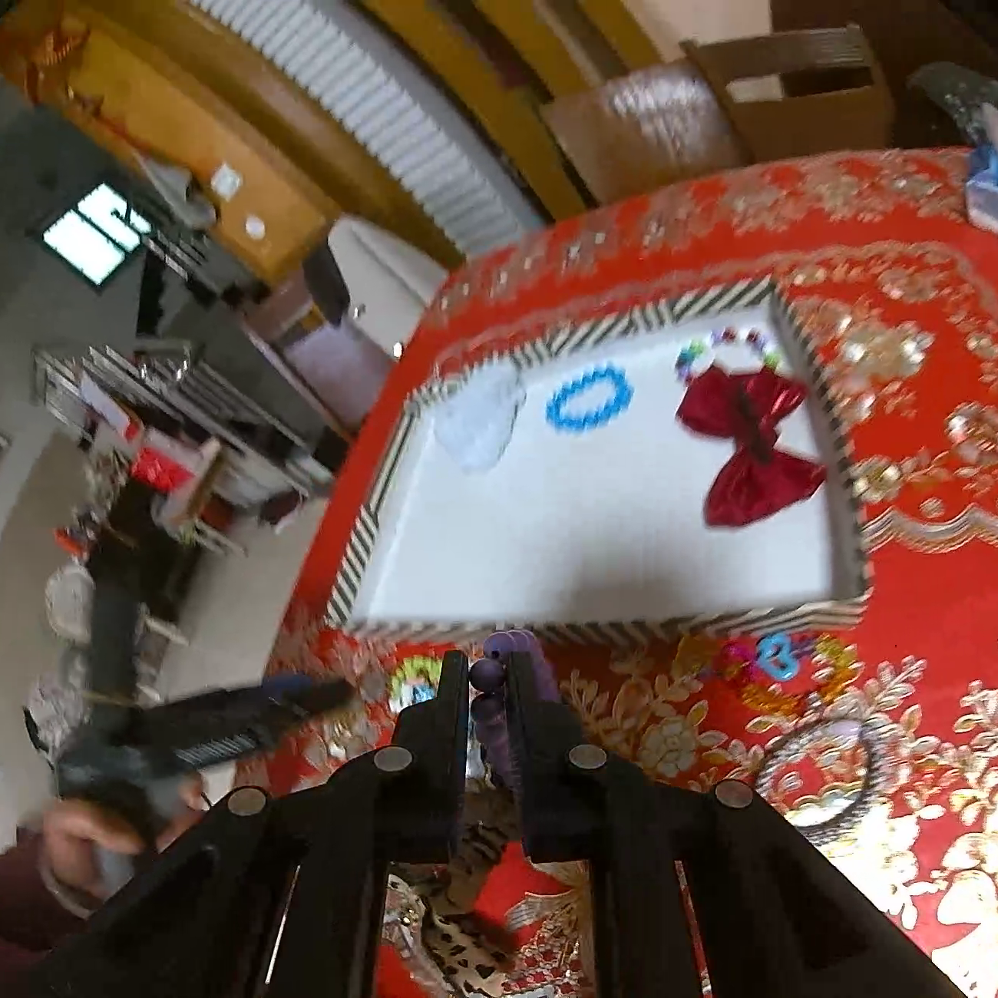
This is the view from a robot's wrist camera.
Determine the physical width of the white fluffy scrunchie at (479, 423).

About 5.6 cm, judging by the image.

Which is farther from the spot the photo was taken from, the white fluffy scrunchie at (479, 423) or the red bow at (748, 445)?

It would be the white fluffy scrunchie.

